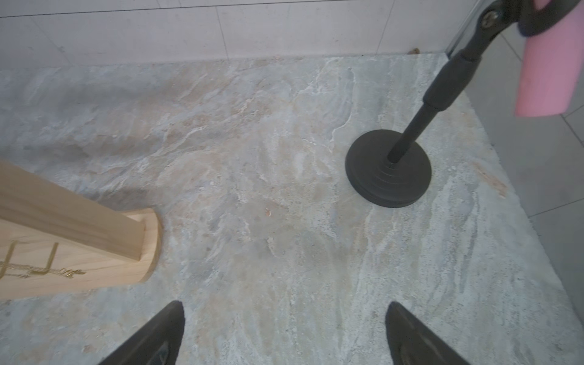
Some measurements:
Looking through the camera, the point at 185,80 is about 0.384m away.
Looking through the camera, the point at 55,213 is about 0.161m away.
Looking through the camera, the point at 249,339 is about 0.226m away.
